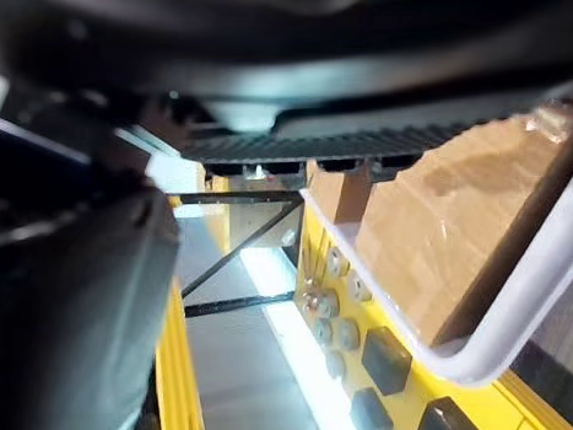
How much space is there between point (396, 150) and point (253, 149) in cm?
3.0

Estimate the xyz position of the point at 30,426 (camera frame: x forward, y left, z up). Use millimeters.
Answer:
(50, 37, -30)

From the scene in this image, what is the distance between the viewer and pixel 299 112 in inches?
2.51

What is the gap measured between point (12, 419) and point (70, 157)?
1.47 inches

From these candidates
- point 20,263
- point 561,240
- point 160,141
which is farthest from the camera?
point 561,240

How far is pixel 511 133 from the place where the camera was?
23.4 cm

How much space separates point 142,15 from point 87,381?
5.4cm

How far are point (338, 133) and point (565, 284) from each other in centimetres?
23.3

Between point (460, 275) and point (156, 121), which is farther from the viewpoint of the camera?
point (460, 275)

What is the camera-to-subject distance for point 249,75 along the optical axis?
53mm

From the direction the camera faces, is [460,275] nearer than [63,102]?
No

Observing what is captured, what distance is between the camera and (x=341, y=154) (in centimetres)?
7.9

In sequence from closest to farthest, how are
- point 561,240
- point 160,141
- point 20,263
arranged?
point 20,263, point 160,141, point 561,240

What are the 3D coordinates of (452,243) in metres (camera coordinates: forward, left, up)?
(0.279, -0.123, -0.022)

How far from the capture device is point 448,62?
2.09 inches

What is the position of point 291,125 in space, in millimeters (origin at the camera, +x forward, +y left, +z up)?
(67, -1, 16)

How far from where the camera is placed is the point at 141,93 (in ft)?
0.179

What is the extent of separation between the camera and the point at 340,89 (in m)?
0.058

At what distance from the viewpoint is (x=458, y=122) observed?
67 mm

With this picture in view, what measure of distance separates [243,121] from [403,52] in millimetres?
27

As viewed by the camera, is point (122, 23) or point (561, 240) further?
point (561, 240)

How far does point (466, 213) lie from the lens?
0.876 feet
